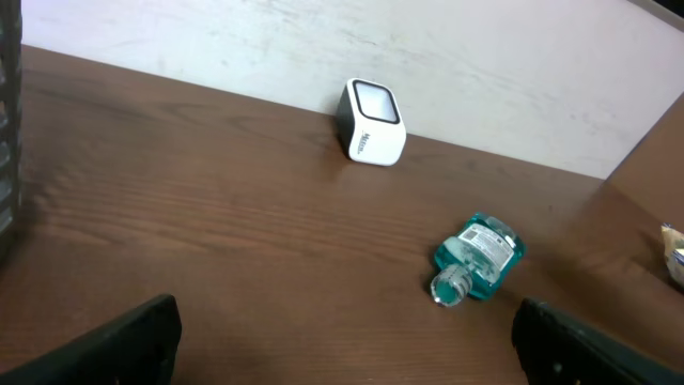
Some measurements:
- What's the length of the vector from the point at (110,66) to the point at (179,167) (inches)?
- Somewhere around 9.4 in.
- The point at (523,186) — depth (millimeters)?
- Looks like 682 mm.
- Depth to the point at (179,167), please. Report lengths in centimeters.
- That's 36.3 cm.
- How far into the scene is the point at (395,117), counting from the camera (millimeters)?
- Somewhere near 520 mm.
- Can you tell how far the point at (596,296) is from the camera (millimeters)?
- About 461 mm from the camera.
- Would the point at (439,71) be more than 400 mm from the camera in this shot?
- Yes.
